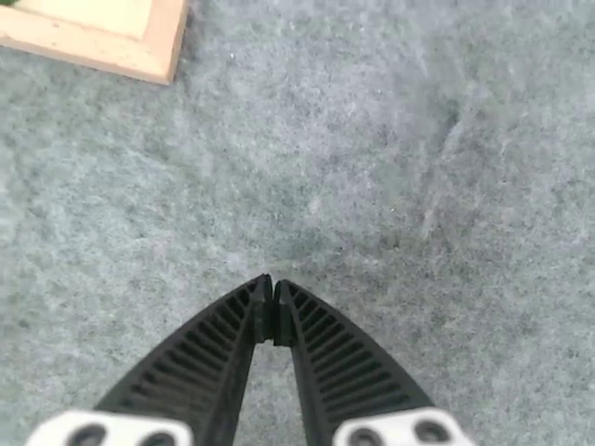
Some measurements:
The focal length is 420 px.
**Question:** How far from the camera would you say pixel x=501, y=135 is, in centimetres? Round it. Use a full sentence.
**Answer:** The estimated depth of pixel x=501, y=135 from the camera is 17 centimetres.

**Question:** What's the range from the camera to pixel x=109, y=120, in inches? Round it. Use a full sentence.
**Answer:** The camera sees pixel x=109, y=120 at a depth of 6 inches.

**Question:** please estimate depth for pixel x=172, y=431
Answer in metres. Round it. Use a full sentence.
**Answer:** In this image, the depth of pixel x=172, y=431 is roughly 0.07 metres.

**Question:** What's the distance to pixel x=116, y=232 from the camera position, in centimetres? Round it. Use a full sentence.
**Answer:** The z-distance from the camera to pixel x=116, y=232 is 14 centimetres.

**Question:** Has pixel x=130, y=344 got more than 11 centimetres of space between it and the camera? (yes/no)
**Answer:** yes

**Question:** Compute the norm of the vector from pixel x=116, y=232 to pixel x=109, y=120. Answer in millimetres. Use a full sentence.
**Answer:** distance from pixel x=116, y=232 to pixel x=109, y=120 is roughly 39 millimetres

